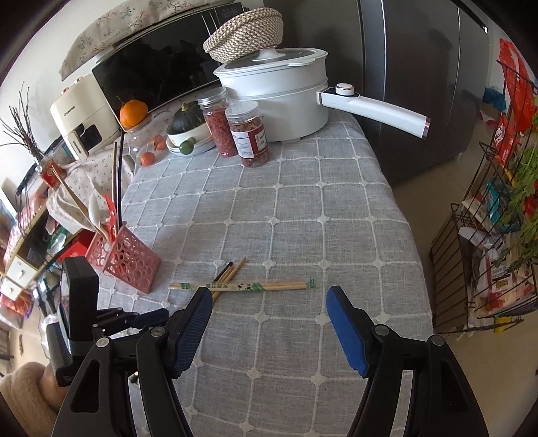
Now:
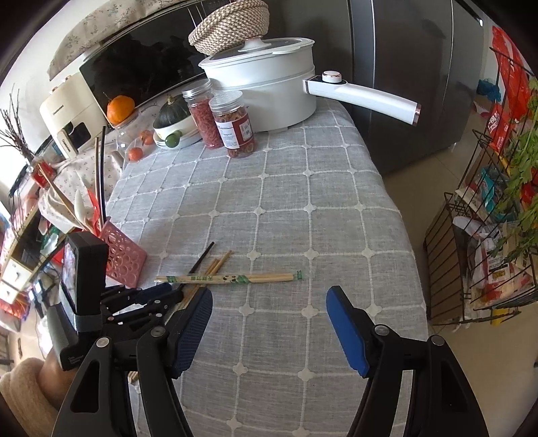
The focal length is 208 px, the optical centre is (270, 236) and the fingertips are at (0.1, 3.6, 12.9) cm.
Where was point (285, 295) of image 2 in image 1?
[300, 303]
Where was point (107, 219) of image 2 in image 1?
[123, 224]
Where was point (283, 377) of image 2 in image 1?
[296, 381]
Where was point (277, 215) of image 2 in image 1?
[291, 225]
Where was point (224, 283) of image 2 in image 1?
[239, 290]
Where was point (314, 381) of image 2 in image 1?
[326, 385]
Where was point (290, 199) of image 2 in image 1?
[304, 210]
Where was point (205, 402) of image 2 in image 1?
[218, 406]
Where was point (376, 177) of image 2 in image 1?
[386, 189]
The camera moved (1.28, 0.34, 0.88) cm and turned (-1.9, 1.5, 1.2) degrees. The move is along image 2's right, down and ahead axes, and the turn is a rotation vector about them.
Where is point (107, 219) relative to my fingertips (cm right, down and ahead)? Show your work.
In image 1: (123, 224)
Lens distortion: too large to triangulate
Estimated depth ≈ 21.2 cm
Right of the camera ≈ -21.6 cm
Down from the camera ≈ -2.2 cm
Offset = (right, down, depth) − fingertips = (-21.6, -2.2, 21.2) − (0.1, 3.6, 12.9) = (-21.7, -5.8, 8.3) cm
Between the fingers? no
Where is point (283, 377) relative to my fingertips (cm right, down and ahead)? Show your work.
In image 1: (296, 381)
Lens distortion: too large to triangulate
Estimated depth ≈ 17.8 cm
Right of the camera ≈ 1.4 cm
Down from the camera ≈ 14.5 cm
Offset = (right, down, depth) − fingertips = (1.4, 14.5, 17.8) − (0.1, 3.6, 12.9) = (1.3, 10.9, 4.9) cm
Between the fingers? no
